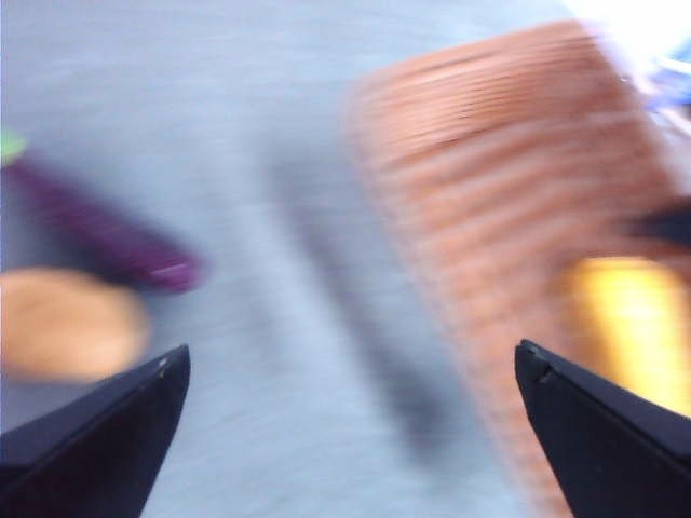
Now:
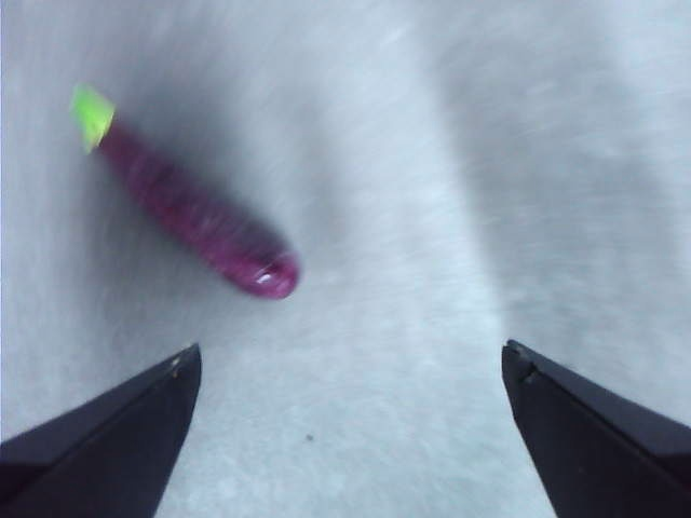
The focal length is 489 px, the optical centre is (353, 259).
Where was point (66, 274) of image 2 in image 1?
out of view
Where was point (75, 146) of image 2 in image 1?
out of view
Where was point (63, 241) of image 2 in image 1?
out of view
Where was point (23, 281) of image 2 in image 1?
out of view
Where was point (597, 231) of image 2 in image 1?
hidden
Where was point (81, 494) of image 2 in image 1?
on the gripper
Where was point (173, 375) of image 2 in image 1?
on the gripper
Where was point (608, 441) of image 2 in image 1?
on the gripper
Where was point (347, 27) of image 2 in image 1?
[215, 72]
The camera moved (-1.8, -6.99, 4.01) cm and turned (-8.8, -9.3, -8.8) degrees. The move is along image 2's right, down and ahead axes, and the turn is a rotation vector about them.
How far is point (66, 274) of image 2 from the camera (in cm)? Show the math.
Same point in image 1: out of view, so can't triangulate
Depth ≈ 29.7 cm
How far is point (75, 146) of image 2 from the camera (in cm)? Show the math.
Same point in image 1: out of view, so can't triangulate
Depth ≈ 32.0 cm
